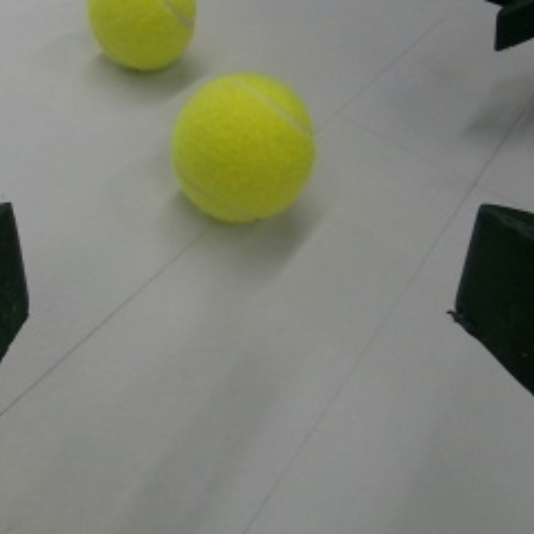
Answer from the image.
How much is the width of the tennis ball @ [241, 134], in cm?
6 centimetres
